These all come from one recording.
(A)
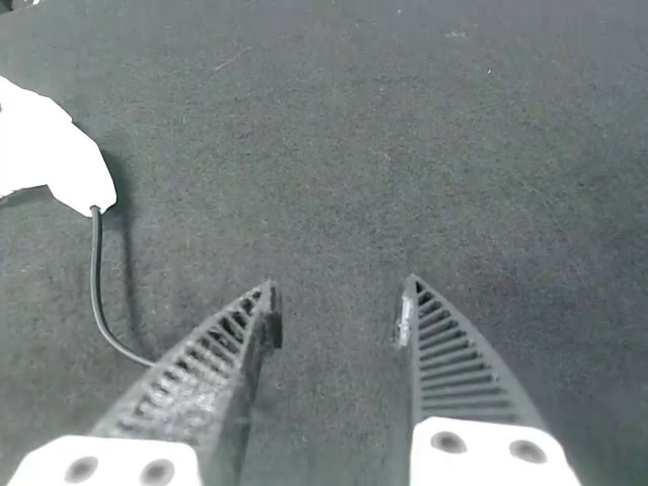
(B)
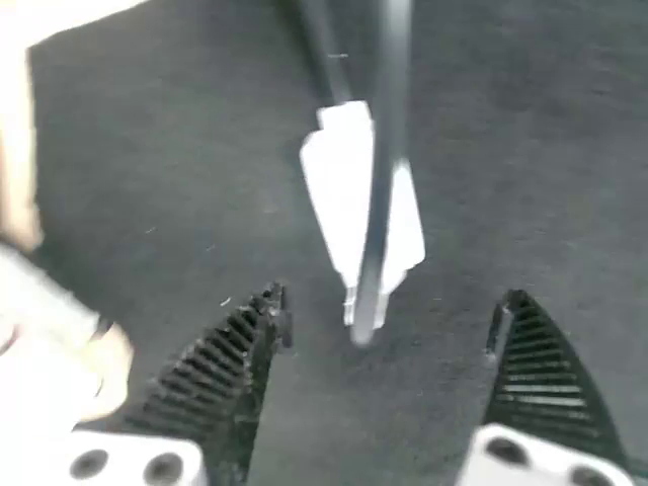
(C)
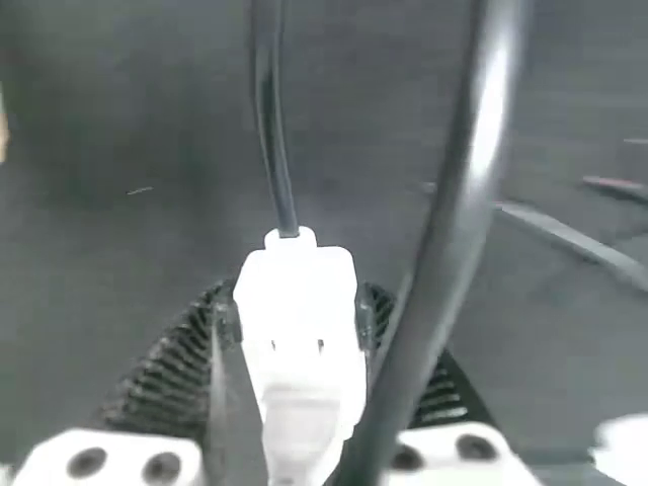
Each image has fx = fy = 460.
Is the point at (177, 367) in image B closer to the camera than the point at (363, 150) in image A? Yes
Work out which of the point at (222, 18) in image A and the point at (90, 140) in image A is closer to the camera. point at (90, 140) in image A
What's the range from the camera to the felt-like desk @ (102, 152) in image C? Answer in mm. 167
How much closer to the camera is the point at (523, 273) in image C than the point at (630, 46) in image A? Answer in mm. 37
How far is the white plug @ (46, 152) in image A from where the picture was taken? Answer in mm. 251
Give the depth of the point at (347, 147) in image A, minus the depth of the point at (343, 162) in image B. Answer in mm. 81
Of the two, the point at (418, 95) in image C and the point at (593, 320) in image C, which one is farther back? point at (593, 320) in image C
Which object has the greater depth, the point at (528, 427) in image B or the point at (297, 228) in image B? point at (297, 228) in image B
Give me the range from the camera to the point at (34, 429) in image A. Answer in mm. 195
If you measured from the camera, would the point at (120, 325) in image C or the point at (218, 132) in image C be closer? point at (218, 132) in image C
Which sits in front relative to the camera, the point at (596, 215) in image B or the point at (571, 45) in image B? point at (571, 45) in image B
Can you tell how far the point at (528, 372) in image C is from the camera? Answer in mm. 228
